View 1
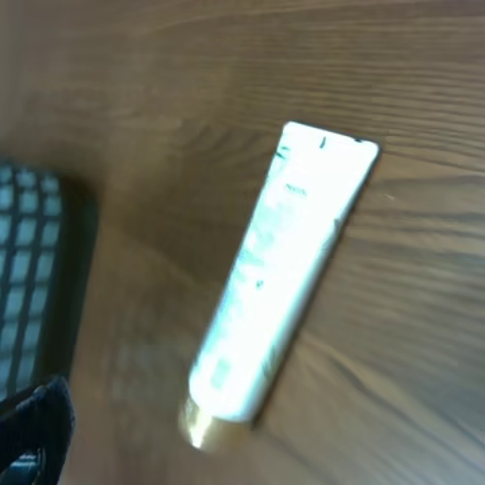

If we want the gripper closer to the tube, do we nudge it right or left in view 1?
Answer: right
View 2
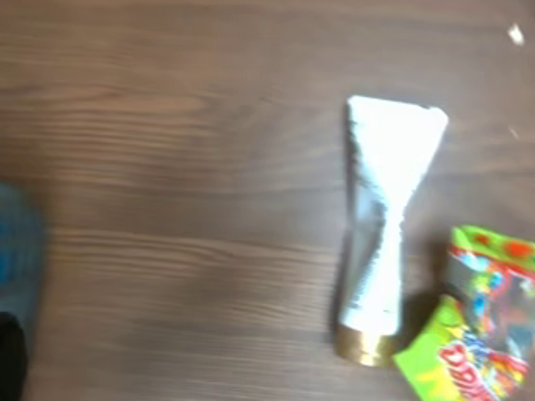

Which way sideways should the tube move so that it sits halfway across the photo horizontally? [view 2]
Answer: left
